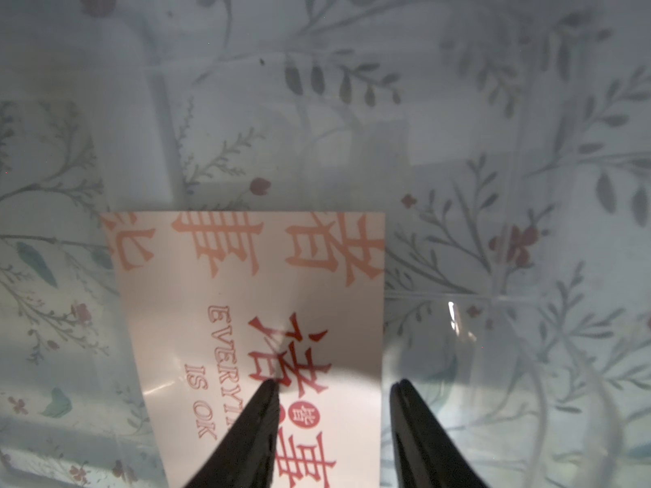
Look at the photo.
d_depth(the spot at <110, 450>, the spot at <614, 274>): 7.4cm
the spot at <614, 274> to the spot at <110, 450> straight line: 22.8cm
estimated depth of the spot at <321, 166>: 8.5cm
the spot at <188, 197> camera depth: 9.7cm
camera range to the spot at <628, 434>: 8.7cm
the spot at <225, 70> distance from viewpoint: 8.3cm
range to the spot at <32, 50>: 9.4cm
